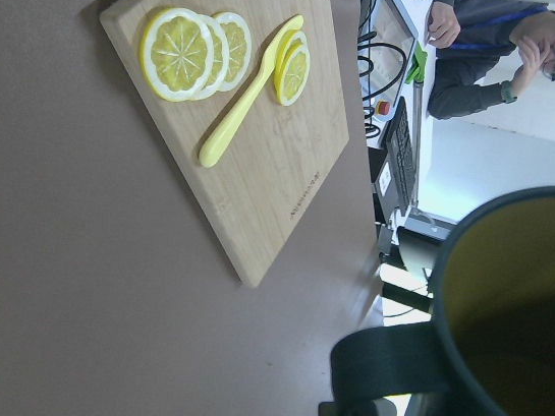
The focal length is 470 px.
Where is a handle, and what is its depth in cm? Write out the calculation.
Location: (378, 362)
Endpoints: (332, 376), (442, 353)
Span in pixels = √((442 − 332)² + (376 − 353)²) = 112 px
Real span ≈ 2.9 cm
Depth = focal length × real span ÷ span in pixels = 470 × 2.9 ÷ 112 = 12.2 cm
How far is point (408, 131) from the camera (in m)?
1.27
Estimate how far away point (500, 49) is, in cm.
149.1
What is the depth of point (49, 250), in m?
0.28
